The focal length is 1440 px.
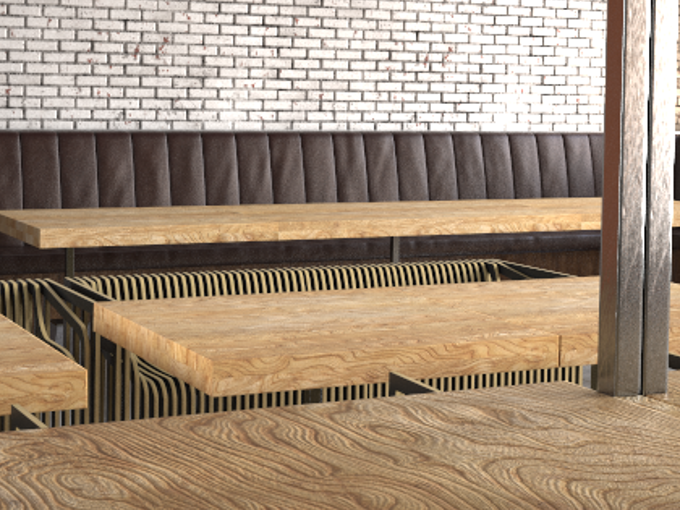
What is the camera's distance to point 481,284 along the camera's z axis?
491cm

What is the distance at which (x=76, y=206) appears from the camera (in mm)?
8257

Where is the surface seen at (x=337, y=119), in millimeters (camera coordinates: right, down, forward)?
(-16, -907, 9527)

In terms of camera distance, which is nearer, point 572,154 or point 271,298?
point 271,298

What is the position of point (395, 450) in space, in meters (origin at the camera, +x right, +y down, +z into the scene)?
(0.06, 0.20, 1.50)

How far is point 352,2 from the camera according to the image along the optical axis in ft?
31.1

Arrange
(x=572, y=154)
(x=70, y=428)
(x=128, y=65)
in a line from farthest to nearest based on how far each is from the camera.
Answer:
1. (x=572, y=154)
2. (x=128, y=65)
3. (x=70, y=428)

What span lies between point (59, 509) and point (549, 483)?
46 cm

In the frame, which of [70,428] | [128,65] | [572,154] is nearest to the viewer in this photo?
[70,428]

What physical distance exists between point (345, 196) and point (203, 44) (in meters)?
1.33

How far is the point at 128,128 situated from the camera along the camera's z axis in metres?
8.79

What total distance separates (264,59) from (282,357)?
5.92 metres

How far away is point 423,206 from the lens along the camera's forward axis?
26.6ft

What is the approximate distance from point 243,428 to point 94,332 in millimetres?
3053

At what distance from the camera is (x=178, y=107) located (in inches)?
356

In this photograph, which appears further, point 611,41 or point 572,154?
point 572,154

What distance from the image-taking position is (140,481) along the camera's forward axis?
1.38 m

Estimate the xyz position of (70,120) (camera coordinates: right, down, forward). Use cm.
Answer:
(-165, -82, 875)

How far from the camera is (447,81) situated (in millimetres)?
9868

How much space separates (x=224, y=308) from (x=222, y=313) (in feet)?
0.30

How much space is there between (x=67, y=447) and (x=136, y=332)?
2.51m

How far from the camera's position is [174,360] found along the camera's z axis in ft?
12.2
